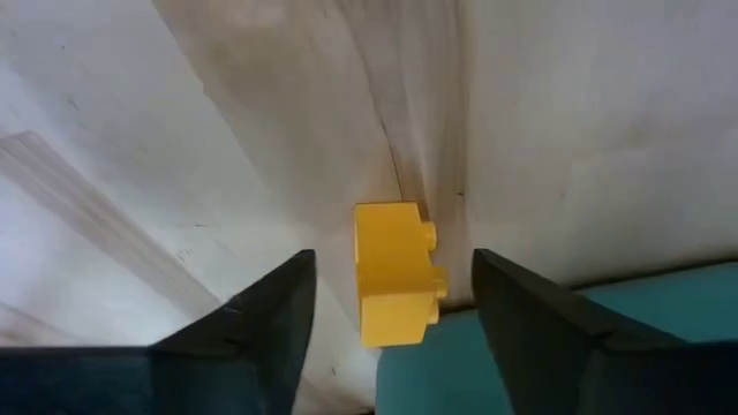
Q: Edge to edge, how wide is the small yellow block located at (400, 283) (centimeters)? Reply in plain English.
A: The estimated width of the small yellow block located at (400, 283) is 2 cm.
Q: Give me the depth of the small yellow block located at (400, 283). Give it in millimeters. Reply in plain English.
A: Seen from the camera, the small yellow block located at (400, 283) lies at a depth of 99 mm.
